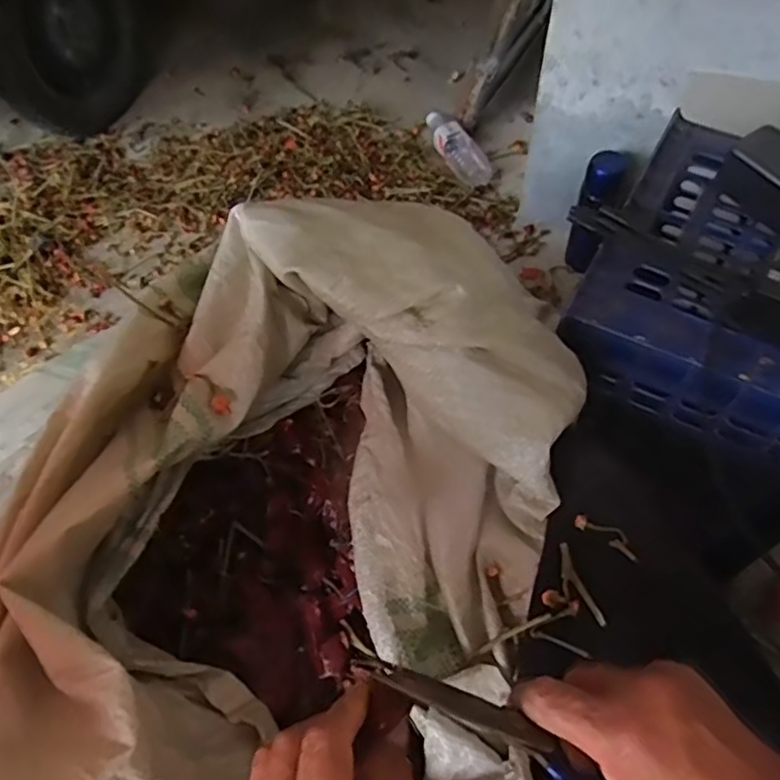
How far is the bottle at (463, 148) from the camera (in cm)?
136.8
